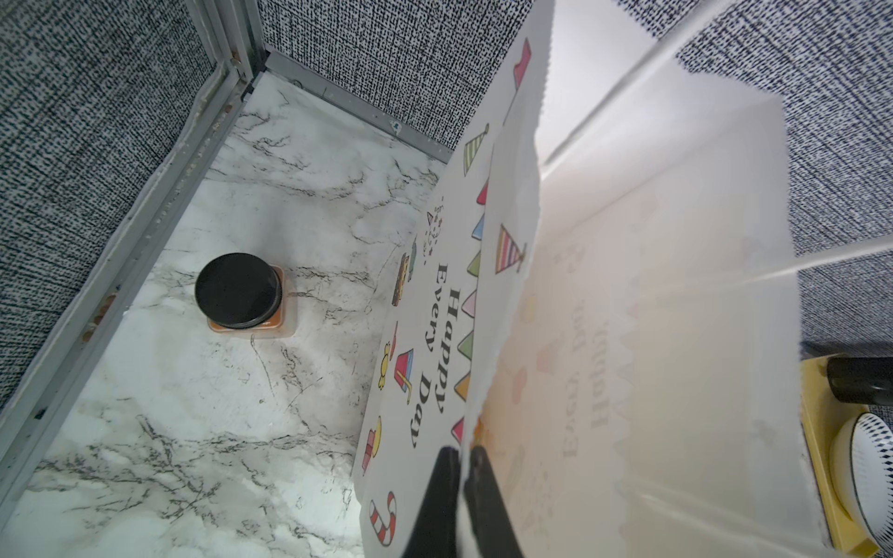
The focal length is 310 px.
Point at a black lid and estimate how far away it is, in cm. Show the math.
Position in the image: (237, 283)
Endpoints: (238, 253), (238, 328)
Span in the image = 328 − 253 = 75 px
Physical span ≈ 4.3 cm
Distance from the camera = focal length × physical span / span in the image = 310 × 4.3 / 75 = 17.8 cm
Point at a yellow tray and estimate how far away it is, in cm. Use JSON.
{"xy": [816, 427], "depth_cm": 53.8}
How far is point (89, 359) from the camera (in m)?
0.244
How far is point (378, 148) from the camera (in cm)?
35.3
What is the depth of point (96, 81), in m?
0.241
